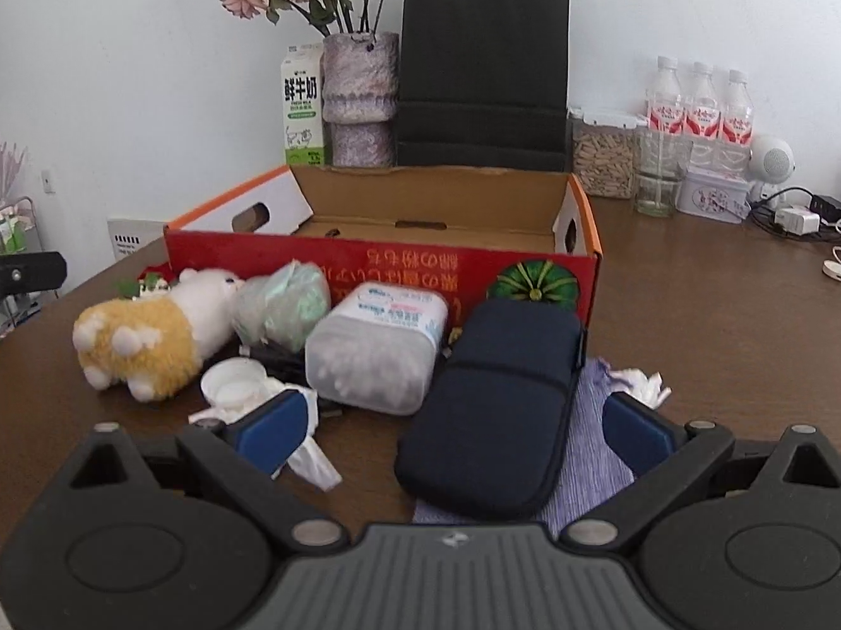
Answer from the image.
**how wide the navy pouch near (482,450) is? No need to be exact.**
Approximately 3in.

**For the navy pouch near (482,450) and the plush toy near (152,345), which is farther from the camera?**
The plush toy.

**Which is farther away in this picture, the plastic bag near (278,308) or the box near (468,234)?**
The box.

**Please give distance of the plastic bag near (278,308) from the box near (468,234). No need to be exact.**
Approximately 11in.

